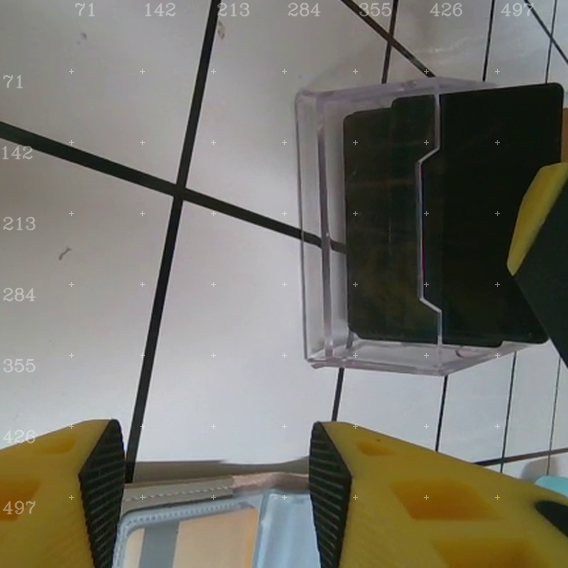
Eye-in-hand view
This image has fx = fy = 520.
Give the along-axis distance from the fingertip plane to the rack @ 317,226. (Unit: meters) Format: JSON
{"answer_m": 0.121}
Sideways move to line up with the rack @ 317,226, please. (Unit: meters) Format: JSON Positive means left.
{"left_m": -0.041}
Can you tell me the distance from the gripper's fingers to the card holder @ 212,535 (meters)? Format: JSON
{"answer_m": 0.097}
